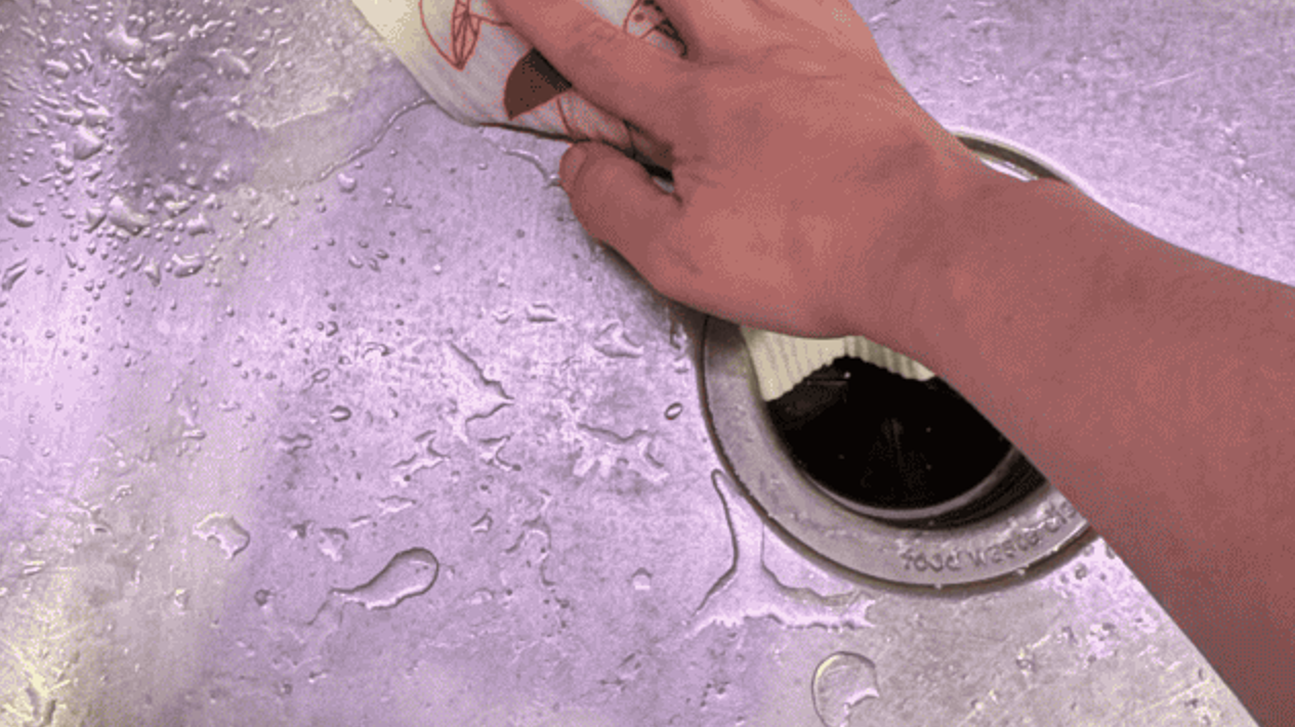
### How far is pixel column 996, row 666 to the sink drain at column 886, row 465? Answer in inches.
2.4 in

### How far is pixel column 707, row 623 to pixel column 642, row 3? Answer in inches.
6.6 in

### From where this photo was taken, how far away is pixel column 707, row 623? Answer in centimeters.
51.2 cm

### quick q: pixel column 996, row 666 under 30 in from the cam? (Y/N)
Y

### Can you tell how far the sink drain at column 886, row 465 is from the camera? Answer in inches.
20.9 in

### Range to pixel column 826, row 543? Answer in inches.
20.4 in

